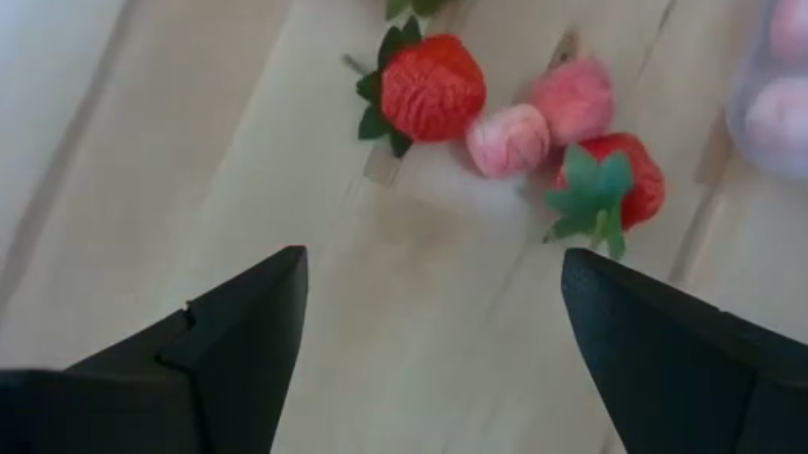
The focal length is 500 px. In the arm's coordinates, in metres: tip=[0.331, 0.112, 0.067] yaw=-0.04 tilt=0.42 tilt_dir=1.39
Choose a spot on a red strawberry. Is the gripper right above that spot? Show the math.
Red strawberry: pixel (428, 87)
Where the gripper would land: (411, 248)
Offset right in the picture ≈ 0.002 m
Offset up in the picture ≈ 0.048 m
Picture right, in the arm's axes = (cos(yaw), sin(yaw)) = (cos(-0.04), sin(-0.04)) = (0.999, -0.040)
Picture up, in the arm's axes = (-sin(yaw), cos(yaw)) = (0.040, 0.999)
Move = offset right · picture right + offset up · picture up = 0.002 · (0.999, -0.040) + 0.048 · (0.040, 0.999) = (0.004, 0.048) m
Target = tip + move = (0.331, 0.112) + (0.004, 0.048) = (0.335, 0.160) m
Length of the move = √(0.004² + 0.048²) = 0.048 m
Lined up (within 0.02 m)? 0.048 ≥ 0.02, so no
